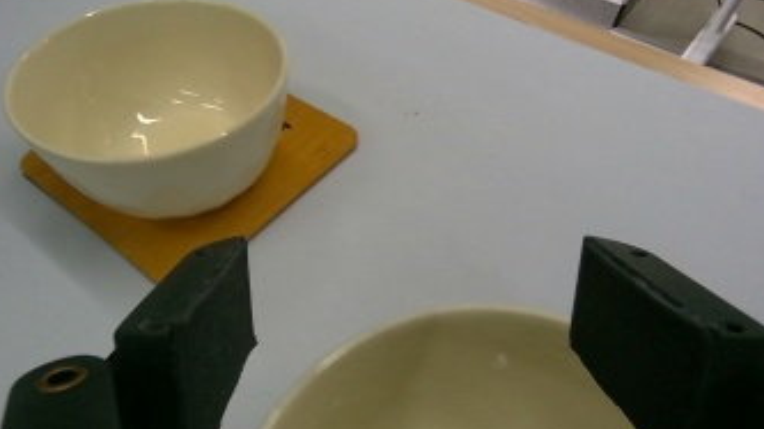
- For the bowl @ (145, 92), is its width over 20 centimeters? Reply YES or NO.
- NO
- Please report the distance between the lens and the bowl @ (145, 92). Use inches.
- 11.0 inches
